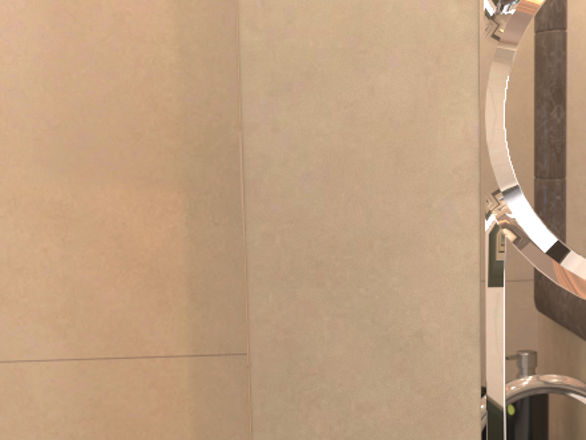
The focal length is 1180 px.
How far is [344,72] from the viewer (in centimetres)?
67

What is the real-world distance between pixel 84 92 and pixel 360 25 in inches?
31.5

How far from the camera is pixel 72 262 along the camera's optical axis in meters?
1.43

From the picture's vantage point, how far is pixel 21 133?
1.41 meters

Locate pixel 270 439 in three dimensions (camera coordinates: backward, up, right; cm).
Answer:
(-68, -13, -1)

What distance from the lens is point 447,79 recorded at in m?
0.67

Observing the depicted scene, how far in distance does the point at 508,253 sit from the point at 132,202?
814mm

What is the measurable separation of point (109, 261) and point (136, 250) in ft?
0.12

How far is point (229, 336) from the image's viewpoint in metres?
1.45

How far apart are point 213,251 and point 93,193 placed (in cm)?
16

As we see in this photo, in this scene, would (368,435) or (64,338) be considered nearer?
(368,435)

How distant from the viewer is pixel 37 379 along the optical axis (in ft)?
4.72

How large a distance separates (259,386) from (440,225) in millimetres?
138

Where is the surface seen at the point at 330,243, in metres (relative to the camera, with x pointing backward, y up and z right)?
(-0.68, -0.01, 0.02)

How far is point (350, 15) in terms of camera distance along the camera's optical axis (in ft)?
2.18

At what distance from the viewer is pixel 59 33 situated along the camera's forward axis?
4.61 ft

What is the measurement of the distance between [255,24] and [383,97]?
82mm

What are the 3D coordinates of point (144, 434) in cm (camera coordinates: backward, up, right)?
(-145, -27, -19)

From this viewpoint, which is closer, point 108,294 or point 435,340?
point 435,340

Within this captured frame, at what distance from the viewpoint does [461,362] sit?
69 centimetres

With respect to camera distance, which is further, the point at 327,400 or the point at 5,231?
the point at 5,231
